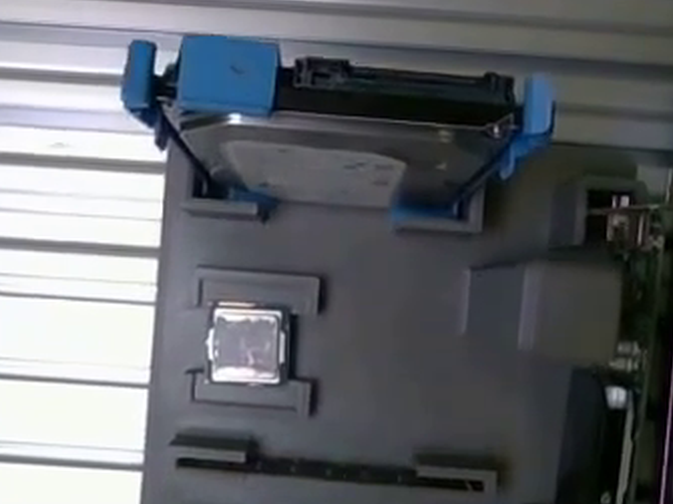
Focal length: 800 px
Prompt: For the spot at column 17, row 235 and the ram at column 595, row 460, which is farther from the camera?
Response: The spot at column 17, row 235.

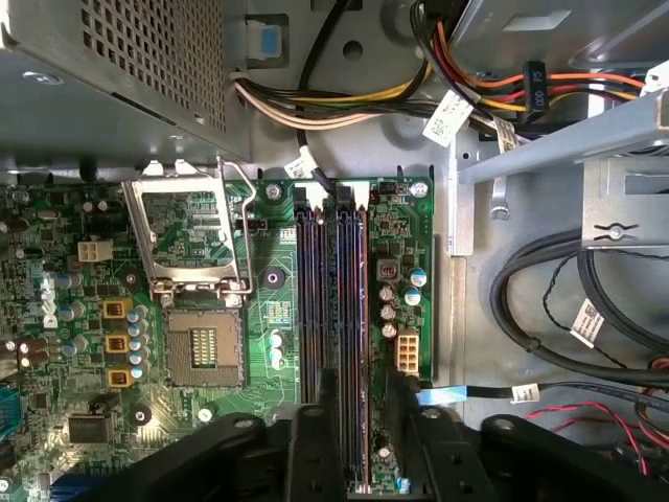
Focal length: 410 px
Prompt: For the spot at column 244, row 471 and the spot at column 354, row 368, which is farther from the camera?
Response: The spot at column 354, row 368.

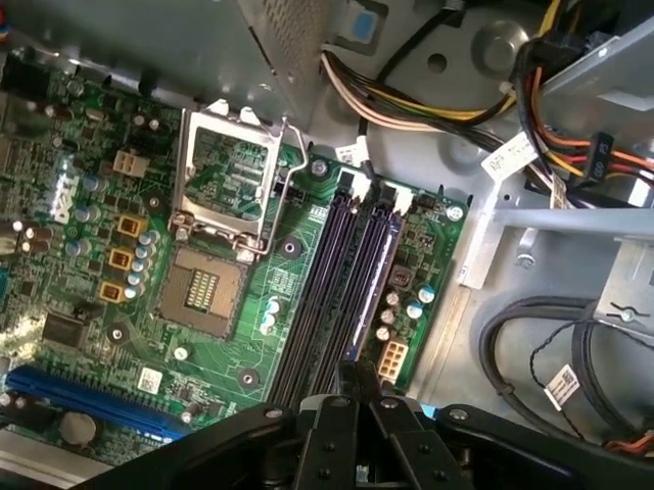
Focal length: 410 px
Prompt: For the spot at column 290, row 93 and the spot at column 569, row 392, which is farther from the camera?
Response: The spot at column 569, row 392.

